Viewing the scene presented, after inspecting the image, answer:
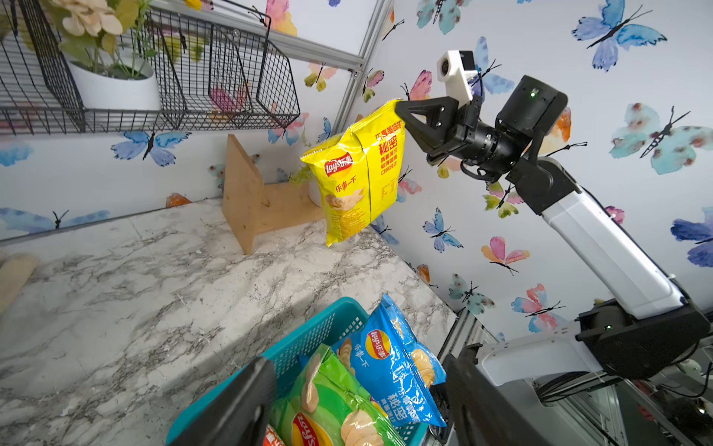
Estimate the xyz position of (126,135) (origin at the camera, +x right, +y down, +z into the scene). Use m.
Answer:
(-0.456, -0.168, 0.488)

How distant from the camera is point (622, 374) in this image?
33.5cm

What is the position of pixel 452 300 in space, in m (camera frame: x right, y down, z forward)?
(0.325, 0.241, 0.882)

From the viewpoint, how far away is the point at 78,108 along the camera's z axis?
0.958ft

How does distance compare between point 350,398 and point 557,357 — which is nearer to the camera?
point 350,398

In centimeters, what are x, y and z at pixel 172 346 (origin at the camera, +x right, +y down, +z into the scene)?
(-33.0, 19.6, 43.8)

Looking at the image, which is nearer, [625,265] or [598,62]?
[625,265]

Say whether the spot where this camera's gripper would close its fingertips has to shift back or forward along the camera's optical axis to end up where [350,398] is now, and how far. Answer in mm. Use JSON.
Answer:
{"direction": "forward", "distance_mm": 232}

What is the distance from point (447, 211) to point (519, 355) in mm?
446

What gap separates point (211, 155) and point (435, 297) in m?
0.762

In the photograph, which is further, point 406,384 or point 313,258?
point 313,258

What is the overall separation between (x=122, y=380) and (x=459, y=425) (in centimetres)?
52.4

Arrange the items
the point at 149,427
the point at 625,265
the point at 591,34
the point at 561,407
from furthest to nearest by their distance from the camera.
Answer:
the point at 561,407 > the point at 591,34 > the point at 149,427 > the point at 625,265

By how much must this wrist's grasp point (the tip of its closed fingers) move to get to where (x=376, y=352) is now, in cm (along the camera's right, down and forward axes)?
(2.5, 12.4, 27.8)

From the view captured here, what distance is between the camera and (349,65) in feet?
2.549

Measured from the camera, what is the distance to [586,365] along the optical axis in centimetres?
36.7

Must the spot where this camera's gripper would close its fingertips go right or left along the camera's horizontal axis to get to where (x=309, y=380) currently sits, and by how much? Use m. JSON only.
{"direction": "left", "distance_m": 0.065}

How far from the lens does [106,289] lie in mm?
450

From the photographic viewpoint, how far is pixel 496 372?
0.466 meters

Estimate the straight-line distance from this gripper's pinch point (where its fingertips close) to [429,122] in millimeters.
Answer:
345

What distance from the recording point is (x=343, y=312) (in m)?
0.534

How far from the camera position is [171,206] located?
25.14 inches

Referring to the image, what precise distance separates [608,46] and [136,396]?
103.3cm

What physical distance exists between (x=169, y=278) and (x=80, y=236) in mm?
179

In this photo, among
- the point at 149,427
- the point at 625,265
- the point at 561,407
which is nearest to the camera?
the point at 625,265

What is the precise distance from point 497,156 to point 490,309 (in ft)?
1.986

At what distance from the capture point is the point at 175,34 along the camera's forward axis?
0.434 meters
